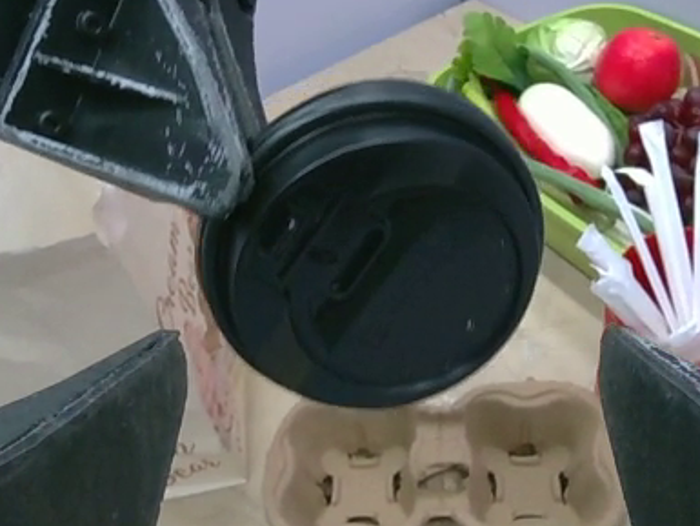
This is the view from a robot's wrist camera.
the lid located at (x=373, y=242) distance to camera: 17 centimetres.
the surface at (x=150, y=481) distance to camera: 13 centimetres.
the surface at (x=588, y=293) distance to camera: 59 centimetres.
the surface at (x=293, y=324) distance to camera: 18 centimetres.
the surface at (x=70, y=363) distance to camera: 41 centimetres.
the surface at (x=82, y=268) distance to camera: 35 centimetres.
